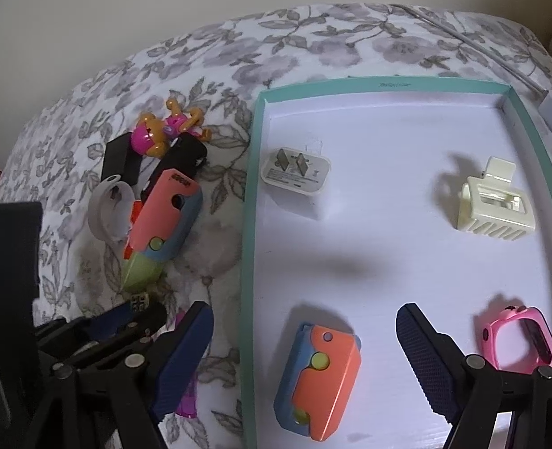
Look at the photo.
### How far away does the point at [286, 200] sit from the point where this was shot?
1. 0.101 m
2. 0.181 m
2

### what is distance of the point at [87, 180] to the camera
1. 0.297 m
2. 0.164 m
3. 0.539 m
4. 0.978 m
1

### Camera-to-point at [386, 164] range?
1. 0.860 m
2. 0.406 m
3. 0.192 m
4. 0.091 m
3

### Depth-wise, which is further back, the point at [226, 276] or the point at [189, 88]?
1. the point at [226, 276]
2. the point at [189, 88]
2

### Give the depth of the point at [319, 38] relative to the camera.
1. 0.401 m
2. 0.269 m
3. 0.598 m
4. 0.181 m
2

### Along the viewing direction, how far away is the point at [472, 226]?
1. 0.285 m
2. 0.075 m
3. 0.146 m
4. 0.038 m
3

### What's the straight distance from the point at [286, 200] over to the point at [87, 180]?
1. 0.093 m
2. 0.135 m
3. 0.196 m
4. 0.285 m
4

